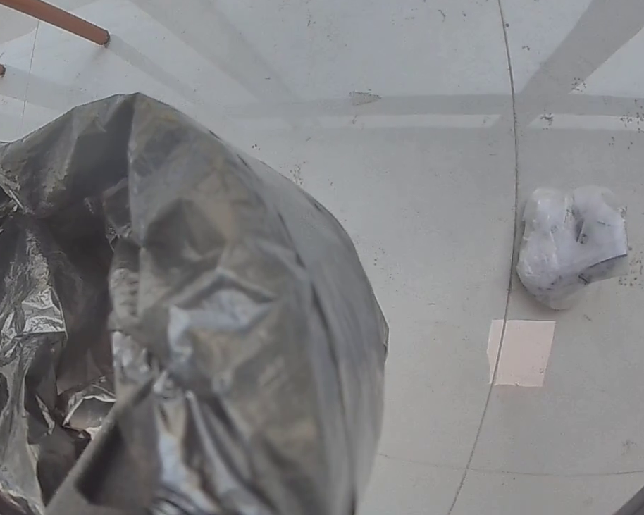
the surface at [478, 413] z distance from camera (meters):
0.40
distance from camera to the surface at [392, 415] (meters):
0.42
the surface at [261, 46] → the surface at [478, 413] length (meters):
0.49
